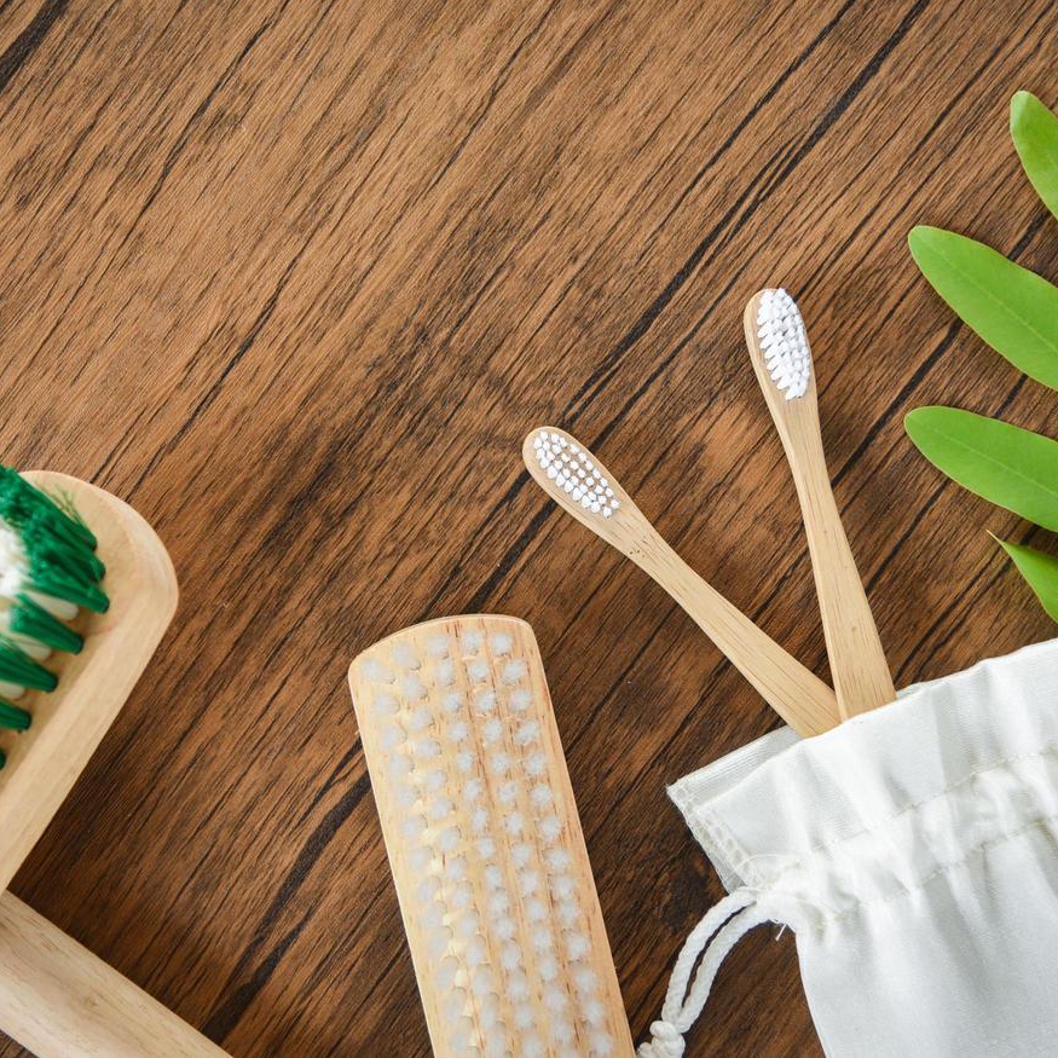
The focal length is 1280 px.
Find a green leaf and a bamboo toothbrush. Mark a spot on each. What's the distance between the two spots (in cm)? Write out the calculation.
Green leaf: pixel (1017, 472), depth ≈ 31.5 cm
Bamboo toothbrush: pixel (817, 502), depth ≈ 31.3 cm
Offset in the image plane ≈ 5.0 cm
Depth offset = 31.5 - 31.3 = 0.2 cm
Distance = √(offset in the image plane² + depth offset²) = √(5.0² + 0.2²) = 5.0 cm
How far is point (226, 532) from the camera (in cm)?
32.2
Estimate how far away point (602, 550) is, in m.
0.32
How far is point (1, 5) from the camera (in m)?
0.32
